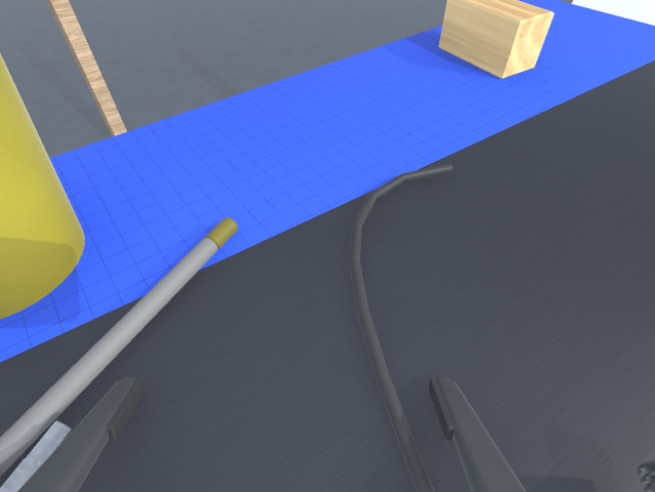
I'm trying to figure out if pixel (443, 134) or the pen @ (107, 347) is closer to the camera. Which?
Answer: Looks like the pen @ (107, 347).
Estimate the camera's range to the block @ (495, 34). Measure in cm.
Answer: I'd say 24.5 centimetres.
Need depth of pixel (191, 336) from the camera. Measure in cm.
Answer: Pixel (191, 336) sits about 13.1 centimetres away.
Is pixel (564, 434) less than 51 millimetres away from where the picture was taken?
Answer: no
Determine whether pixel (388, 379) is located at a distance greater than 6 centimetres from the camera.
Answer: yes
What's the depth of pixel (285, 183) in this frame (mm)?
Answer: Looks like 186 millimetres.
